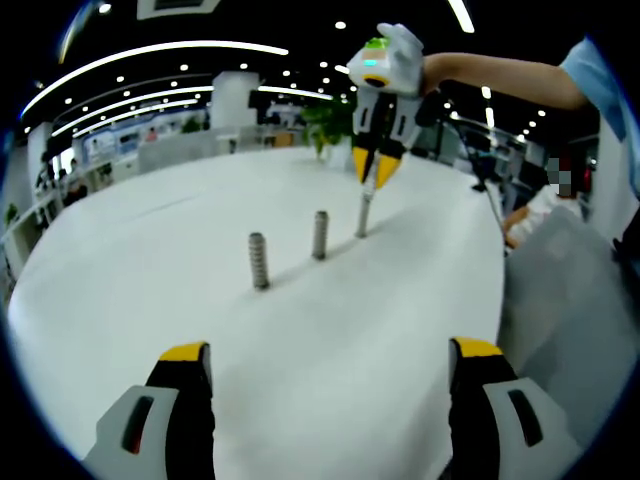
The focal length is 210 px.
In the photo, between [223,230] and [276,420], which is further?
[223,230]

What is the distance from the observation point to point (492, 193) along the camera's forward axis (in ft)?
2.807

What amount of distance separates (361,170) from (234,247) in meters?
0.191

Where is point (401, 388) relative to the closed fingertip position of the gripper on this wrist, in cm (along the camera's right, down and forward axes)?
(5.1, 4.5, 0.5)

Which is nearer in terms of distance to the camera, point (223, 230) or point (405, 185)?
point (223, 230)

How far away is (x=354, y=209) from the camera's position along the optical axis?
0.396 m

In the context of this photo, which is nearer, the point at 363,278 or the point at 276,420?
the point at 276,420

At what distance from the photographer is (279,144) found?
3722 millimetres

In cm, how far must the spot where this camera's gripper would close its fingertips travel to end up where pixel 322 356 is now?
3.8

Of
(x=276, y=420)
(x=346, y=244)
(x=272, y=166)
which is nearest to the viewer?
(x=276, y=420)

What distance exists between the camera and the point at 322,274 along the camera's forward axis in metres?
0.227

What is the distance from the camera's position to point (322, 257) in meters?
0.253

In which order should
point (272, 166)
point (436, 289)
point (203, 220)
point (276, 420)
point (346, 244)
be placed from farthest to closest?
point (272, 166), point (203, 220), point (346, 244), point (436, 289), point (276, 420)

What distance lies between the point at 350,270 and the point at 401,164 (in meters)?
0.972

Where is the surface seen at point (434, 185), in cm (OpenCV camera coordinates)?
(40.3, -22.0, 69.5)

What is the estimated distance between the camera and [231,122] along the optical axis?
12.985 ft

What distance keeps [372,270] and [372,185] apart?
4.31 inches

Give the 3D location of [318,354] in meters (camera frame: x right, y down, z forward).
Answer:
(-0.006, 0.083, 0.145)

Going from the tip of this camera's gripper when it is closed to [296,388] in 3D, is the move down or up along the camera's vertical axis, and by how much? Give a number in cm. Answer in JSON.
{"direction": "down", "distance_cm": 3.9}

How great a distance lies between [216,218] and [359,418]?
342 millimetres

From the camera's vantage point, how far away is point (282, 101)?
15.510 feet

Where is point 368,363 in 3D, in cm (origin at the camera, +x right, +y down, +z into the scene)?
(3.2, 9.0, 14.0)

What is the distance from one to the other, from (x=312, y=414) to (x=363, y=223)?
24.3 centimetres

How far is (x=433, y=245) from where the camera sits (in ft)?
0.999

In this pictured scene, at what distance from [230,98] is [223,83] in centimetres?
48.1

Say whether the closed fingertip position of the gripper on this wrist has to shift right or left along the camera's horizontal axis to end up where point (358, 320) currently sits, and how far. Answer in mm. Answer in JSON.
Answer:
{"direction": "right", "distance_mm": 25}

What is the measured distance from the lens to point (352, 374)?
13.2 cm
